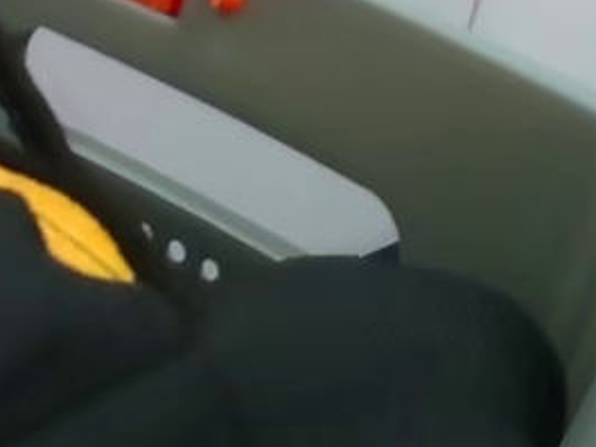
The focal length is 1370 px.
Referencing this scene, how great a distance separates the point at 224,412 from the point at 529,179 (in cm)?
10.9

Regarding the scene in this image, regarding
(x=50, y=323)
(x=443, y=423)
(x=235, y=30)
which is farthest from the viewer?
(x=235, y=30)

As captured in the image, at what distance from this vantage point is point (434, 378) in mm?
191

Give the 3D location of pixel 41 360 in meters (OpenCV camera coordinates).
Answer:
(-0.028, 0.015, 0.153)

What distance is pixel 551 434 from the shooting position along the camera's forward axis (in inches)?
7.87

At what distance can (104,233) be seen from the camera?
30.4 cm

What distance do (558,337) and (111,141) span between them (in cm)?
12.8

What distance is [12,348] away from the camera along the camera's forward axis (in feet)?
0.486

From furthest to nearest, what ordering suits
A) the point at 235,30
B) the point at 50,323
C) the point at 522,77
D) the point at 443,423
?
the point at 235,30, the point at 522,77, the point at 443,423, the point at 50,323

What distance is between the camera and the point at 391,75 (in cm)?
27.3

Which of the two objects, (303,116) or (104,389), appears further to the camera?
(303,116)

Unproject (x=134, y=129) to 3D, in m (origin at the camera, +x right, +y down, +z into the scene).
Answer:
(-0.039, -0.022, 0.333)

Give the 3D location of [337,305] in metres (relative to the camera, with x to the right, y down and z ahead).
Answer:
(0.006, 0.012, 0.194)

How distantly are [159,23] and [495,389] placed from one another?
0.463ft

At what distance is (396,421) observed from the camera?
0.181m

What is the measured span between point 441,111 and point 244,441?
4.58 inches

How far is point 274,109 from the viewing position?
292 mm

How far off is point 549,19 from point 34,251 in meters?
0.525

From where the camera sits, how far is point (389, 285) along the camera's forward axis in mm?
204

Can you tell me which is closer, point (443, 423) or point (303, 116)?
point (443, 423)

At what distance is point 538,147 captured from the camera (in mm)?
255

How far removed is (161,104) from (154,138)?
0.033 feet
